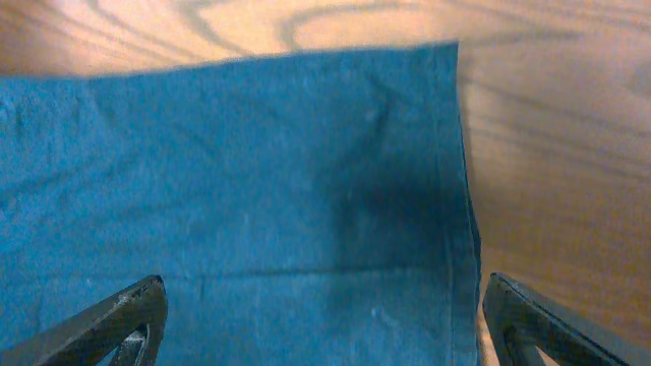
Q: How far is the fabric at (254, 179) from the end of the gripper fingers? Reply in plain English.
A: Around 14.1 centimetres to the fabric.
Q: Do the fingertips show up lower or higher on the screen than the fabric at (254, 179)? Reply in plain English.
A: The fingertips are lower in the shot.
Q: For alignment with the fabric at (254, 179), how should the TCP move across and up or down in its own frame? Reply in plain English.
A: Move the gripper 4.7 centimetres to the left and 2.0 centimetres down.
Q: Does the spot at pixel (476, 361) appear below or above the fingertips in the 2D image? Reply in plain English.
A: In the 2D image, the spot at pixel (476, 361) is below the fingertips.
